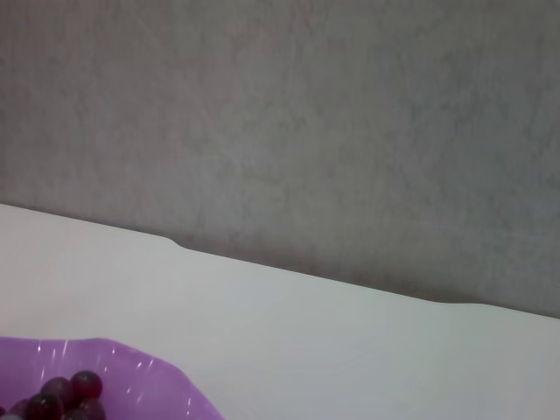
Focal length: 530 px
Out of pixel [436, 128] and pixel [74, 245], which one is the farther away?
Answer:
pixel [74, 245]
How far is pixel [125, 42] away from pixel [74, 245]?
Answer:
about 266 mm
In this picture, how far from the camera is pixel [224, 349]?
Answer:
about 430 mm
Can you tell me which is farther away, pixel [125, 42] or pixel [536, 284]?
Answer:
pixel [125, 42]
How far does pixel [515, 200] sit from pixel [224, 349]?
Answer:
about 321 mm
Would you say pixel [515, 200] lies more than 280 mm from where the camera is? Write 1 for yes and 0 for no.
Answer:
1
Along the viewing direction, how far away is pixel [468, 284]?
Answer:
about 578 mm
How long would a straight line from pixel [536, 284] to pixel [436, 128] be?
Answer:
about 191 mm
